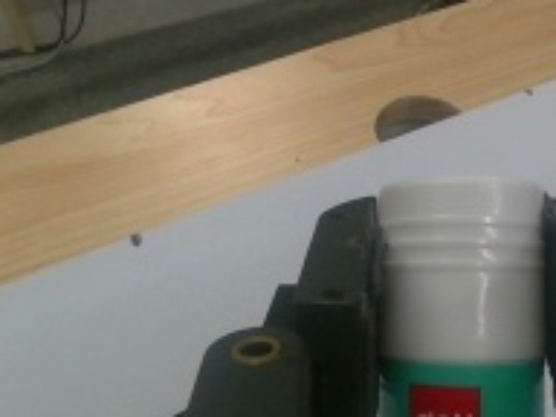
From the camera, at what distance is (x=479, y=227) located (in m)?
0.094

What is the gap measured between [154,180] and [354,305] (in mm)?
250

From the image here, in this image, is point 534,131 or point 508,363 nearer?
point 508,363

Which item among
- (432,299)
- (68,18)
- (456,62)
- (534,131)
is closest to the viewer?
(432,299)

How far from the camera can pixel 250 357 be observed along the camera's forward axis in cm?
7.5

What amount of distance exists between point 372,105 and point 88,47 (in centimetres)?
126.6

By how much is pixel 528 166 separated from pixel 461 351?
213mm

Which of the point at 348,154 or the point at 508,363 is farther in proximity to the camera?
the point at 348,154

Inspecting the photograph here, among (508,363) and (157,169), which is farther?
(157,169)

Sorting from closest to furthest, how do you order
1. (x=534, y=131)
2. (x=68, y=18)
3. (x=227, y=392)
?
(x=227, y=392) → (x=534, y=131) → (x=68, y=18)

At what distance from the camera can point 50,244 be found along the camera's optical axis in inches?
11.70

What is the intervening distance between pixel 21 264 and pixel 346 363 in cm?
24.4

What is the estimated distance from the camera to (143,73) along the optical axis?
4.631 ft

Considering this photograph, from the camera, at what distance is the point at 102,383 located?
0.756 ft

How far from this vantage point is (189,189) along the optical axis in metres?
0.311

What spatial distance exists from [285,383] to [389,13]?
152.8 cm

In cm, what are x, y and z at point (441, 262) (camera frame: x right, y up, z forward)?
(2.5, -0.8, 9.3)

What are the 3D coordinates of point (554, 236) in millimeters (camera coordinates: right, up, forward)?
(43, -4, 91)

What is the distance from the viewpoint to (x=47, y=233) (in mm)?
301

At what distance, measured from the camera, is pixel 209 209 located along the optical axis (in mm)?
276

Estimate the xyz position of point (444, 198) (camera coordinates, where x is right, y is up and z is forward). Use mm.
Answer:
(27, 2, 98)

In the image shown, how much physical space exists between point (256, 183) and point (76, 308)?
100mm

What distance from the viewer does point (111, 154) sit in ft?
1.081
